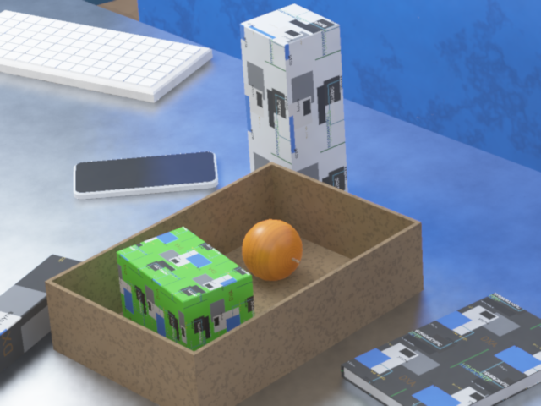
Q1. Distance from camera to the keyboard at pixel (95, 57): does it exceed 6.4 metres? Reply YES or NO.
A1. NO

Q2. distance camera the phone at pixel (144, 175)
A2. Roughly 2.4 metres

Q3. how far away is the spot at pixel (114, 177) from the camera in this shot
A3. Roughly 2.4 metres

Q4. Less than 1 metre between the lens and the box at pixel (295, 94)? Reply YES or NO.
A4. NO

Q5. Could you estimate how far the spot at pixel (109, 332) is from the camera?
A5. Roughly 2.0 metres

